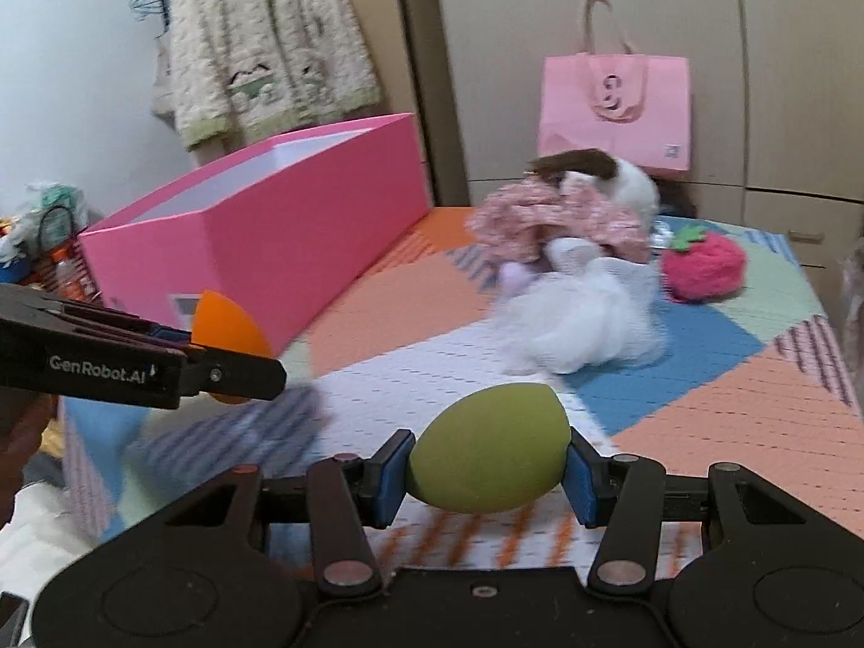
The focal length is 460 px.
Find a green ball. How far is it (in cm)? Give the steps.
Pixel: (492, 452)
Edges: (488, 388), (488, 512)
Apparent size = 512 − 388 = 124 px
True size ≈ 3.6 cm
Depth = focal length × true size ÷ apparent size = 460 × 3.6 ÷ 124 = 13.4 cm
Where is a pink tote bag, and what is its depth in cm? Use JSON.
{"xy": [627, 104], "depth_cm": 81.9}
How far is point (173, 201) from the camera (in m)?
0.37
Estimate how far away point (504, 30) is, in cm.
90.2
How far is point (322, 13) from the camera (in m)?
0.94
